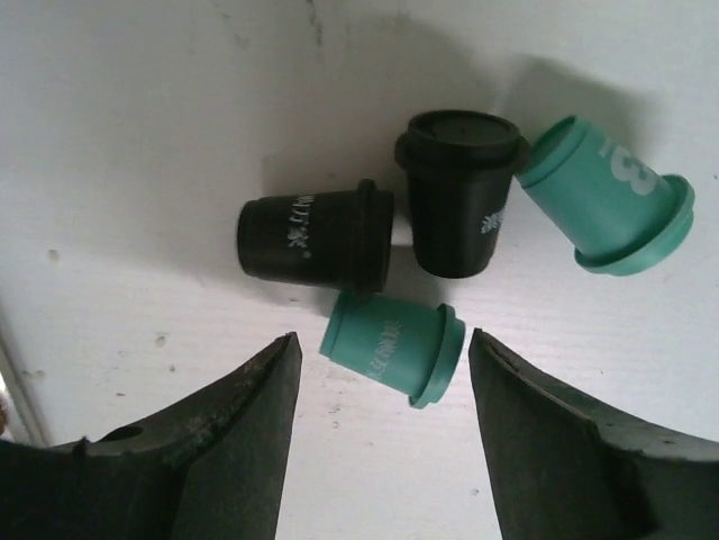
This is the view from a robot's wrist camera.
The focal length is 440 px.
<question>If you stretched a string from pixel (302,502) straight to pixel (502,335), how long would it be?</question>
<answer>12 centimetres</answer>
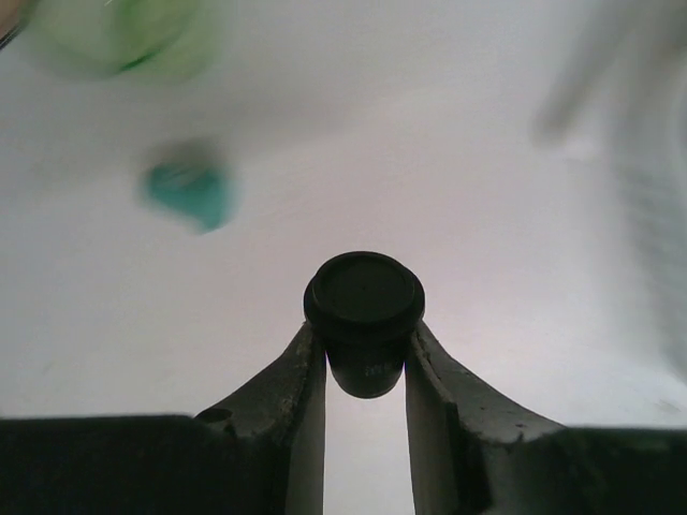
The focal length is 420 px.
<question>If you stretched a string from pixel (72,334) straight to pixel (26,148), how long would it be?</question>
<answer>12 centimetres</answer>
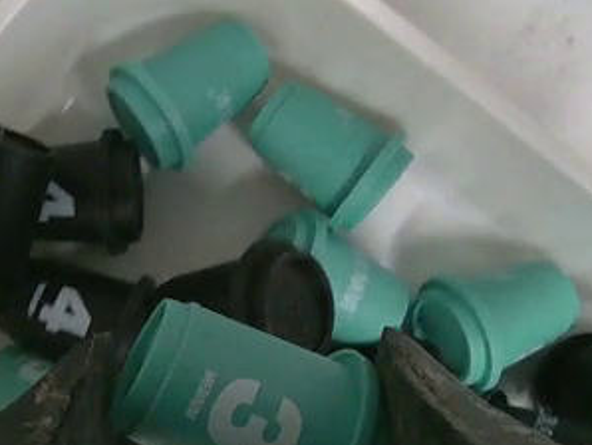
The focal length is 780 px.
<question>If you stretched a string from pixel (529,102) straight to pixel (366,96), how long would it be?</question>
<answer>6 centimetres</answer>
